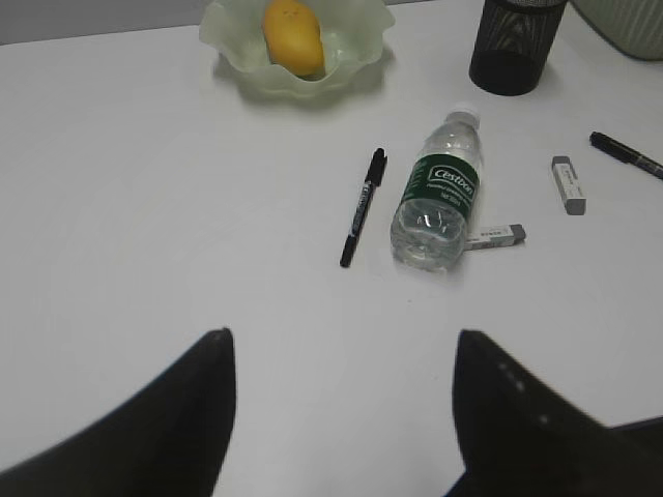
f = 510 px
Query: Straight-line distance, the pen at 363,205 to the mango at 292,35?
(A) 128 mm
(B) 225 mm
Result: B
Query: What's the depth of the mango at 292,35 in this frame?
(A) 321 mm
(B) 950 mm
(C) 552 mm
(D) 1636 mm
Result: C
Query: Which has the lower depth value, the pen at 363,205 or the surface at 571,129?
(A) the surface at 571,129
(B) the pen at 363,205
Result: B
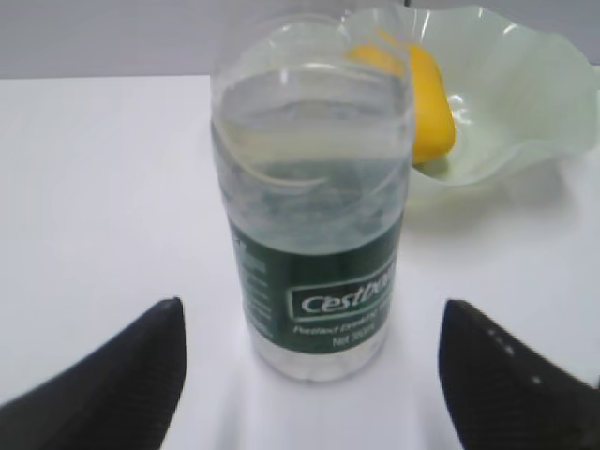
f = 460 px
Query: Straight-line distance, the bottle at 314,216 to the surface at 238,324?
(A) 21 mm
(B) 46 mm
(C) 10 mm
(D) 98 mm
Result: D
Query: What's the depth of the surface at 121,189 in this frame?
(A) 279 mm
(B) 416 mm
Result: A
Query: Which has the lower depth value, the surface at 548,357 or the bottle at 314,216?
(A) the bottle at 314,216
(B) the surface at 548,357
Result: A
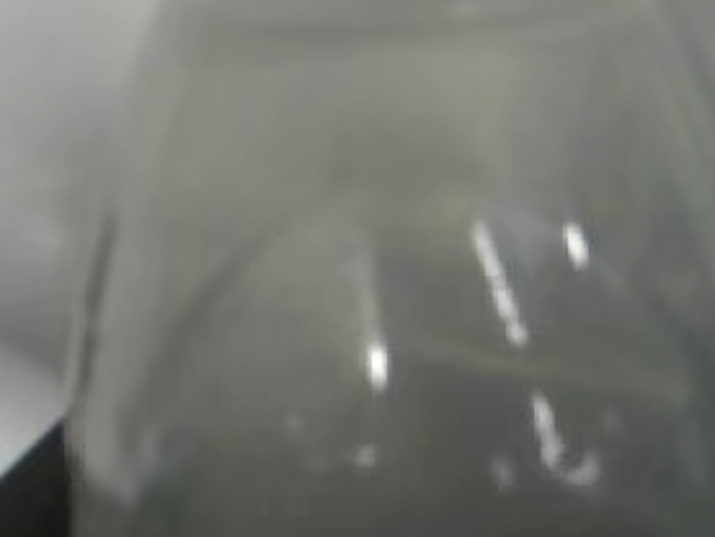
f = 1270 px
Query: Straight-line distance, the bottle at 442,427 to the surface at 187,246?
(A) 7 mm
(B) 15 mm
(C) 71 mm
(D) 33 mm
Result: D
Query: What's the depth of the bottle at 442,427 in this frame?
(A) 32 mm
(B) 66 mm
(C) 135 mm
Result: C
